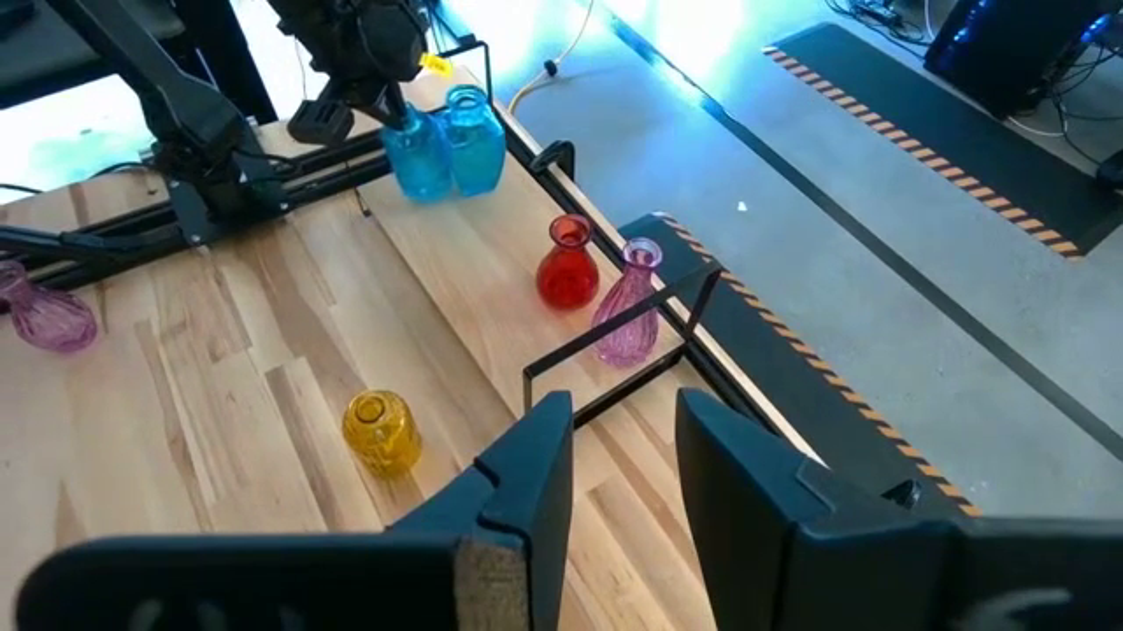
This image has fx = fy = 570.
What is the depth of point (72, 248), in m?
0.626
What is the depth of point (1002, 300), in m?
1.821
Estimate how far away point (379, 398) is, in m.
0.505
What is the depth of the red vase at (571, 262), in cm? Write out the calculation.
Actual size ≈ 5.2 cm
Endpoints: (543, 262), (593, 262)
Size in the image = 593 − 543 = 50 px
Depth = focal length × actual size ÷ size in the image = 570 × 5.2 ÷ 50 = 59.3 cm
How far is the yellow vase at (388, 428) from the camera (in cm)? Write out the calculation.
Actual size ≈ 5.5 cm
Endpoints: (357, 452), (409, 413)
Size in the image = √((409 − 357)² + (452 − 413)²) = 65 px
Depth = focal length × actual size ÷ size in the image = 570 × 5.5 ÷ 65 = 48.2 cm
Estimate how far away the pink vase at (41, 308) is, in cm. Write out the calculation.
Actual size ≈ 5.5 cm
Endpoints: (23, 339), (52, 291)
Size in the image = √((52 − 23)² + (339 − 291)²) = 56 px
Depth = focal length × actual size ÷ size in the image = 570 × 5.5 ÷ 56 = 56.0 cm
